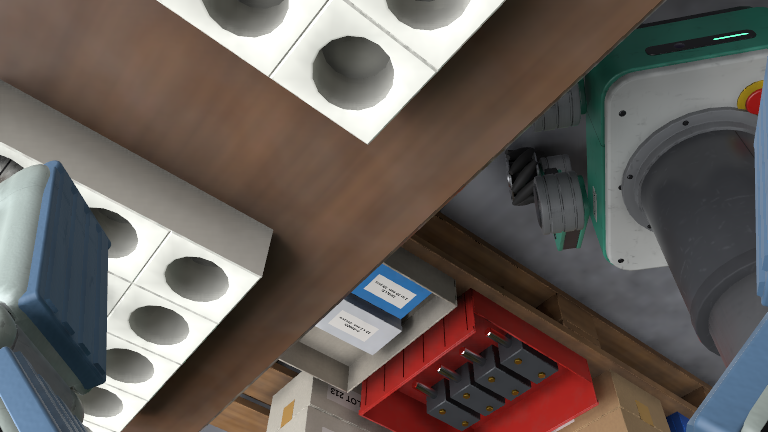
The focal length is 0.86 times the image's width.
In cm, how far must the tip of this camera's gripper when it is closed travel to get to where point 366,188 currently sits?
24.3

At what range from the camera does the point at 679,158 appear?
0.775m

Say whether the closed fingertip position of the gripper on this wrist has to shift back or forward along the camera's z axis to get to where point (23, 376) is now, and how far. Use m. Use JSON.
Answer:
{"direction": "back", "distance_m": 0.041}

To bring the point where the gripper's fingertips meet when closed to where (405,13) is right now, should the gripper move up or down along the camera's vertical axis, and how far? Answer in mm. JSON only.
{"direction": "up", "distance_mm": 71}

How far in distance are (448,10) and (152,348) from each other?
26.4 cm

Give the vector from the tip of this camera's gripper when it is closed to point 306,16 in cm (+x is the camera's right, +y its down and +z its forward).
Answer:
(-3.4, -6.7, 13.9)

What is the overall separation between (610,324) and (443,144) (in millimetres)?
1375

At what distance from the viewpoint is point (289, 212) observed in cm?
38.2

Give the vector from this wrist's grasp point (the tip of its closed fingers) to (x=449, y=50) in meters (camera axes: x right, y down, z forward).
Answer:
(0.024, -0.056, 0.147)

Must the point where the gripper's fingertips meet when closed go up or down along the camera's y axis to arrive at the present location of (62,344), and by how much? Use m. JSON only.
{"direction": "down", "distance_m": 0.032}

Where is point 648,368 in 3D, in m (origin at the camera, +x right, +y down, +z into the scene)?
(0.666, 0.384, 1.679)

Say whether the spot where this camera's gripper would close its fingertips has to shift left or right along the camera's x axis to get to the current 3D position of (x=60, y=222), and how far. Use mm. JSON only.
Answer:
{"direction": "left", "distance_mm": 59}

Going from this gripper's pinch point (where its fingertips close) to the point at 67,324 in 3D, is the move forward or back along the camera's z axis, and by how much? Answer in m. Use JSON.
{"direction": "back", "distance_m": 0.024}

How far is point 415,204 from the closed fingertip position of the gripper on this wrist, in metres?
0.250

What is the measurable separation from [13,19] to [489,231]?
47.22 inches

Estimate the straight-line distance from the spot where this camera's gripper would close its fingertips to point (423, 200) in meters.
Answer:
0.248

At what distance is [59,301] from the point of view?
0.103 metres

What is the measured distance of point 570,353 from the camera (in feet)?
4.728

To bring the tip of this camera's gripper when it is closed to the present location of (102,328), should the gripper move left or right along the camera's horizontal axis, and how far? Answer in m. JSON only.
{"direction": "left", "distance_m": 0.052}

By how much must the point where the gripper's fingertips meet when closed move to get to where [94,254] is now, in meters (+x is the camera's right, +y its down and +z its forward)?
(-0.058, 0.020, 0.002)
